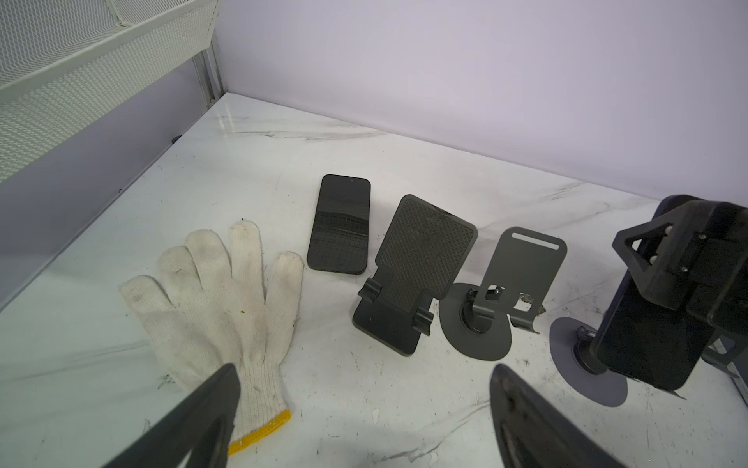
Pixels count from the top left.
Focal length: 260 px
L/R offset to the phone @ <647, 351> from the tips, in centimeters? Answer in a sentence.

To line the gripper up with the phone @ <647, 351>, it needs to move 24.4 cm right.

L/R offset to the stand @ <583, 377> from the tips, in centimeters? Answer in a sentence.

To line the gripper up with the stand @ <583, 377>, it needs to move 23.0 cm right.

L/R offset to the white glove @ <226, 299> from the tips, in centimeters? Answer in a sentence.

To line the gripper up with the white glove @ <226, 299>, it needs to move 14.3 cm left.

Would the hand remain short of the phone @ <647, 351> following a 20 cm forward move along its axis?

No.

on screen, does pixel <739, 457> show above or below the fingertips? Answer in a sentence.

In the picture, pixel <739, 457> is below the fingertips.

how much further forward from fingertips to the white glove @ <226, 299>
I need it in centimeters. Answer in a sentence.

The approach-axis offset between the TCP and the white glove @ <226, 299> is 14.5 cm.

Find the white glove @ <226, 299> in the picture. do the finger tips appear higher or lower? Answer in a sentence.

The finger tips are lower in the picture.

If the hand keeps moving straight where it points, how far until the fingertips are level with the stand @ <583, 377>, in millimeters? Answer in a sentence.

Measured along the approach axis, the fingertips are short of the stand @ <583, 377> by 121 mm.

